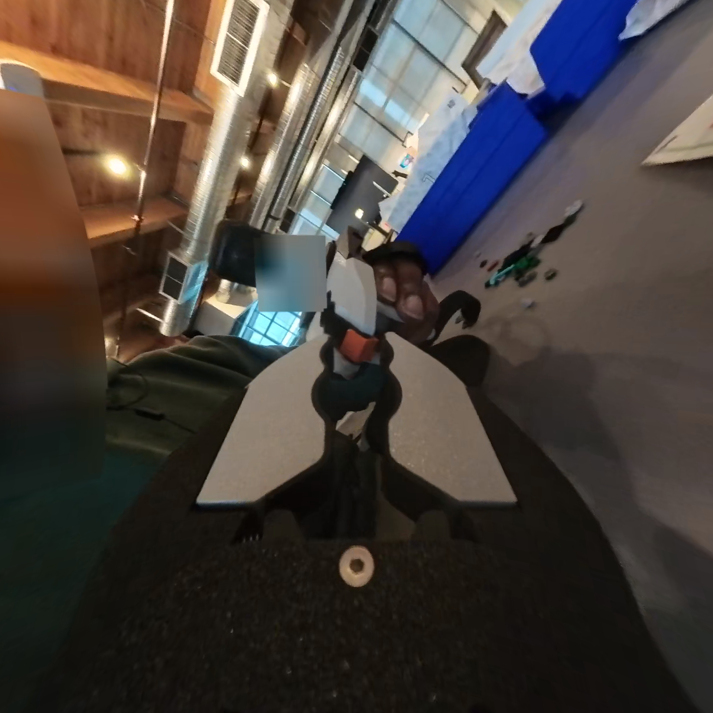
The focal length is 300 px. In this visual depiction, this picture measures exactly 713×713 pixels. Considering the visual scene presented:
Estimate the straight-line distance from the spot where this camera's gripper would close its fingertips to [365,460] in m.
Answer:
0.239

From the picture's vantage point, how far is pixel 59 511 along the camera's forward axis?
8.27 inches

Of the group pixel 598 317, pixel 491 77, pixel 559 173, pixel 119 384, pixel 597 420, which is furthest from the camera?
pixel 491 77

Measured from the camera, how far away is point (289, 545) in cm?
5.2

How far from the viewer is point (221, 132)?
3222mm

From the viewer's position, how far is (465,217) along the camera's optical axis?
518mm

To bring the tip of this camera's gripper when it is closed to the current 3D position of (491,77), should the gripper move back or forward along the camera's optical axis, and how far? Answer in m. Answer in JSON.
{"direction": "forward", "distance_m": 0.396}

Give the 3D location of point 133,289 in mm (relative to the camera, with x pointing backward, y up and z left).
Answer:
(-4320, 963, 3221)

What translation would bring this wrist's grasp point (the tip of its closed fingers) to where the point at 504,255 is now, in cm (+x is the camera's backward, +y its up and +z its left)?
(-21.0, 11.1, -17.6)

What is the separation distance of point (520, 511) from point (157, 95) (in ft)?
11.897

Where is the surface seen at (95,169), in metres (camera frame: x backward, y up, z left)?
(-2.976, 1.864, 2.595)

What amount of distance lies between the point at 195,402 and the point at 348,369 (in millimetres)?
246

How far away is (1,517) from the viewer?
0.653 feet

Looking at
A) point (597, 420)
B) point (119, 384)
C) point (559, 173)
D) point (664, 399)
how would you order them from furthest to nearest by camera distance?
1. point (559, 173)
2. point (119, 384)
3. point (597, 420)
4. point (664, 399)

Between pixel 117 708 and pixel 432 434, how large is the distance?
0.068 metres

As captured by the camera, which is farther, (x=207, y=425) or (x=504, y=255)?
(x=504, y=255)

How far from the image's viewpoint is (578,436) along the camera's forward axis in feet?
0.513

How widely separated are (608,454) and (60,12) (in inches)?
150.33

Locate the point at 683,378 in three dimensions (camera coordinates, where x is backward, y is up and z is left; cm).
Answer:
(-13.0, -0.9, -14.2)

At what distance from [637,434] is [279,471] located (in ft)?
0.518

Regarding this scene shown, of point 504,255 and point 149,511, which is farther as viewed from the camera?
point 504,255

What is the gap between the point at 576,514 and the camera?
61 millimetres

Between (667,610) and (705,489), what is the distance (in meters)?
0.043

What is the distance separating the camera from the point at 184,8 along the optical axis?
9.295ft

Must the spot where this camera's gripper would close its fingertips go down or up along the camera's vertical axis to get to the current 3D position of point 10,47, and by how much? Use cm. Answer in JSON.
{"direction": "up", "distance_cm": 198.3}

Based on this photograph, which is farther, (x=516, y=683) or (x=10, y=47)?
(x=10, y=47)

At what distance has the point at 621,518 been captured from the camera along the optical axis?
0.123m
